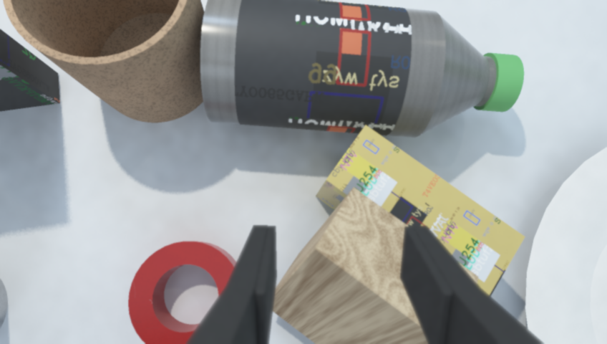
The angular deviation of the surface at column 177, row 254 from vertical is 90°.
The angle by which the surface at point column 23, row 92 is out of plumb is 0°.
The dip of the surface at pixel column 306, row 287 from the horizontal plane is 60°.
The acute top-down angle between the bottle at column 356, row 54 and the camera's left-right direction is 4°.
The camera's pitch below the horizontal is 79°.
